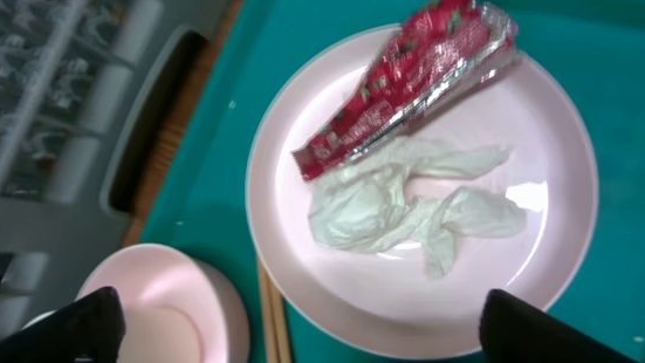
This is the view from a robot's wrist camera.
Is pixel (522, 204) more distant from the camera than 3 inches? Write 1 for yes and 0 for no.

1

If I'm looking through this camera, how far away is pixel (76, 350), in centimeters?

7.5 centimeters.

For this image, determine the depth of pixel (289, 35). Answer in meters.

0.276 meters.

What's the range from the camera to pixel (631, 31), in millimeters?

209 millimeters.

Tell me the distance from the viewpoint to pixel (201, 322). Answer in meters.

0.249 meters.

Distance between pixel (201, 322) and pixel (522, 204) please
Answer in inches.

8.1 inches.

